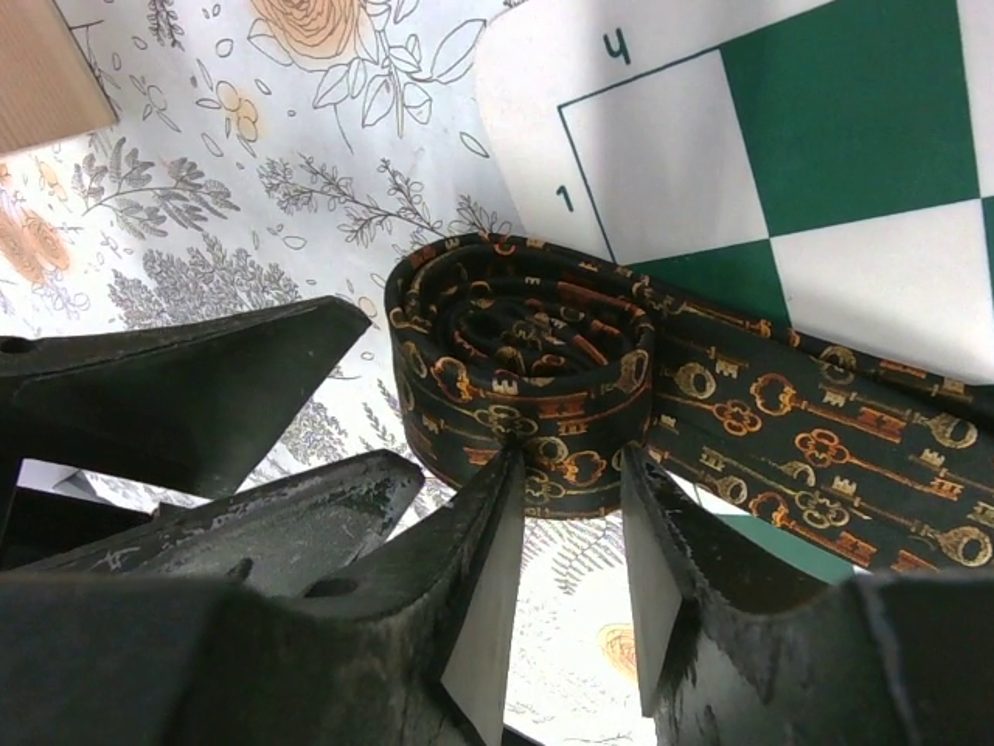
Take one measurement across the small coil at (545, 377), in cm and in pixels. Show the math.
Physical span: about 5.6 cm
Opposite edges: (394, 372), (652, 382)
Span in the image = sqrt((652 - 394)^2 + (382 - 372)^2) = 258 px
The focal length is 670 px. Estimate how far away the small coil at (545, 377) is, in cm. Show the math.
Distance = focal length * physical span / span in the image = 670 * 5.6 / 258 = 14.5 cm
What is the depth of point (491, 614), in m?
0.094
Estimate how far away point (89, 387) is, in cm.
16.0
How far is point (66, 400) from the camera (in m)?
0.159
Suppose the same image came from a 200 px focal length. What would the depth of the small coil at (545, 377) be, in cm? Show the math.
Distance = focal length * physical span / span in the image = 200 * 5.6 / 258 = 4.3 cm
